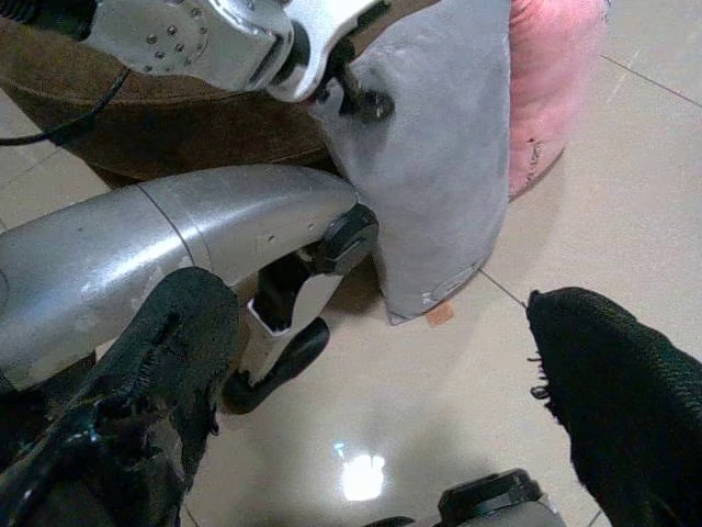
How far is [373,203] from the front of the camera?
1.503ft

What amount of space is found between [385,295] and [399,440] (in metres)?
0.205

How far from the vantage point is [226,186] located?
0.329 metres

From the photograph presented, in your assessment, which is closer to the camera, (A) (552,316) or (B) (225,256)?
(A) (552,316)

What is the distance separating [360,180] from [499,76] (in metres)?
0.175

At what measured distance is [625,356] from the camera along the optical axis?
0.235ft

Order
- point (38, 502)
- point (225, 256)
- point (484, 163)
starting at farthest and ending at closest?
point (484, 163)
point (225, 256)
point (38, 502)

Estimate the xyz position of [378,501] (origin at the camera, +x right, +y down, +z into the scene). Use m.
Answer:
(0.037, 0.324, 0.601)

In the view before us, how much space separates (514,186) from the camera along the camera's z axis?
0.722 meters

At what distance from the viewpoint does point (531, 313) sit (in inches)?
4.14

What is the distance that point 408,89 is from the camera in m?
0.395

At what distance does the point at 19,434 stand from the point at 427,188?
14.71 inches

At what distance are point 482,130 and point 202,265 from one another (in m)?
0.312

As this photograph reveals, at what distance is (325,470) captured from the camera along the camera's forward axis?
2.040 feet

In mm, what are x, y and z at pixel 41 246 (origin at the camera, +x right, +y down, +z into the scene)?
(-178, -8, 256)

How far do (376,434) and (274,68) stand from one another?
51.6cm

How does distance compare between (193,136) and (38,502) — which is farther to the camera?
(193,136)

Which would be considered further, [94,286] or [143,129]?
[143,129]

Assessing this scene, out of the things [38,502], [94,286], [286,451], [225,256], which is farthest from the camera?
[286,451]

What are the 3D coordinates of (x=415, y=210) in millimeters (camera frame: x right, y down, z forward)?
(67, -53, 473)

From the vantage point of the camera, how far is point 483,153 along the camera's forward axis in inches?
18.82

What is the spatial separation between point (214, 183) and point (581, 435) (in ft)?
0.966

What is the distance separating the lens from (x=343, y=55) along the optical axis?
329mm
